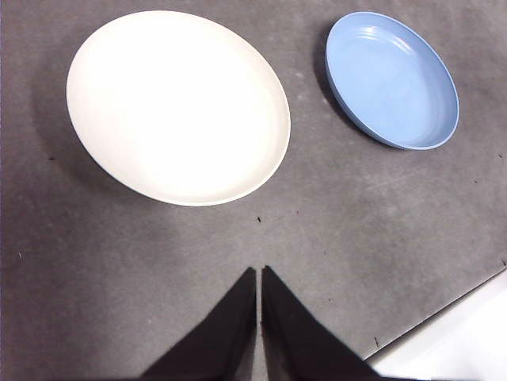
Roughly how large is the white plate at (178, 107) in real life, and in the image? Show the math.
Real size: about 19.8 cm
Edge pixels: (75, 56), (281, 159)
Apparent size = sqrt((281 - 75)^2 + (159 - 56)^2) = 230 px
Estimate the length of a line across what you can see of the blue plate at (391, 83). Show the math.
Real size: about 20.0 cm
Edge pixels: (333, 26), (447, 140)
Apparent size = sqrt((447 - 333)^2 + (140 - 26)^2) = 161 px
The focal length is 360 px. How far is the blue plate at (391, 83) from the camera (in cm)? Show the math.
Distance from the camera = focal length * real size / apparent size = 360 * 20.0 / 161 = 44.7 cm
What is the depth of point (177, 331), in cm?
28.2
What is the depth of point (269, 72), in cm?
38.2
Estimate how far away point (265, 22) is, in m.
0.439
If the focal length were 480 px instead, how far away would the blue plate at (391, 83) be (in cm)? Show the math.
Distance from the camera = focal length * real size / apparent size = 480 * 20.0 / 161 = 59.6 cm
